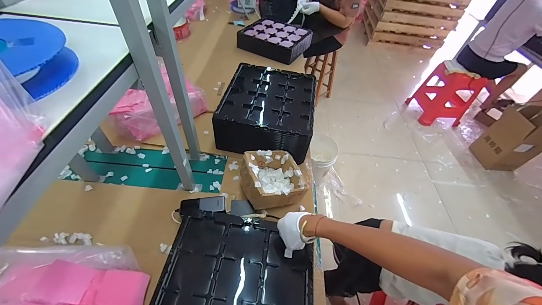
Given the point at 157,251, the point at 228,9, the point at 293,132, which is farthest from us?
the point at 228,9

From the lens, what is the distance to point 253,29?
152.6 cm

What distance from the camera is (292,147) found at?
0.777m

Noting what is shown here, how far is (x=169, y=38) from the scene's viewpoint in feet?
1.742

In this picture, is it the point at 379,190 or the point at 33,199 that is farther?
the point at 379,190

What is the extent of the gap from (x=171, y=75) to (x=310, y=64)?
2.170 metres

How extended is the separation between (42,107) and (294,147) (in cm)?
61.5

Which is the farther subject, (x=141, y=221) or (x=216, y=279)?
(x=141, y=221)

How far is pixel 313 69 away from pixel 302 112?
6.072 feet

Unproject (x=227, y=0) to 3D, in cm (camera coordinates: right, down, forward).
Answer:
(-42.7, -149.1, 223.9)

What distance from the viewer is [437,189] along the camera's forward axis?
1.917 meters

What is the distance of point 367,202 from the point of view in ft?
5.806

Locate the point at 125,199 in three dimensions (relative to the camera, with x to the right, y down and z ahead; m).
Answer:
(-0.471, 0.151, 0.742)

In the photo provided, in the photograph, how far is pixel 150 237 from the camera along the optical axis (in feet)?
2.190

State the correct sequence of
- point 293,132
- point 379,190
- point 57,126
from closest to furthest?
point 57,126 → point 293,132 → point 379,190

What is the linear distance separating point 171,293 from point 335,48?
7.067 ft

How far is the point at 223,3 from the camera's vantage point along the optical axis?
2.181 m

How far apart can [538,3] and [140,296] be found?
298.6cm

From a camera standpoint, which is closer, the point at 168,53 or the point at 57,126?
the point at 57,126

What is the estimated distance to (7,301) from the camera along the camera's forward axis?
0.518m

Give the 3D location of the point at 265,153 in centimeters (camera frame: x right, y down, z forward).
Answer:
(-1.8, 0.4, 77.0)

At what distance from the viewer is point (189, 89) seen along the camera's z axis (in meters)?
1.021

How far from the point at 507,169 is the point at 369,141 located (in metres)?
1.227
